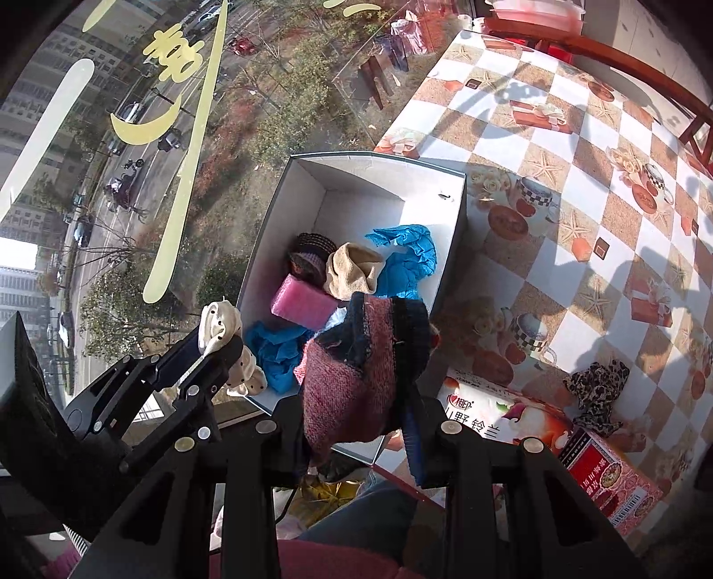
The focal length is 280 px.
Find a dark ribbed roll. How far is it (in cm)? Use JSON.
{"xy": [312, 254], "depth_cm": 32.0}
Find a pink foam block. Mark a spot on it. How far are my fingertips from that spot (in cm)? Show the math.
Where the fingertips would meet: at (361, 380), depth ≈ 12.9 cm
Pink foam block: at (303, 303), depth ≈ 30.6 cm
Forward = object depth − fingertip depth = 30.6 − 12.9 = 17.7 cm
Right of the fingertips ≈ -6.4 cm
Down from the fingertips ≈ -3.8 cm
Straight-line distance = √(forward² + right² + down²) = √(17.7² + (-6.4)² + (-3.8)²) = 19.2 cm
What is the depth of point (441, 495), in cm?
28.5
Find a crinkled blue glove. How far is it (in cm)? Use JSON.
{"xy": [406, 254], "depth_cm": 31.1}
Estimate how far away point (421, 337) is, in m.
0.10
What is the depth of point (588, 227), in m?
0.25
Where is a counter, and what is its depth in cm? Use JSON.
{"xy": [557, 250], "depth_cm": 26.4}
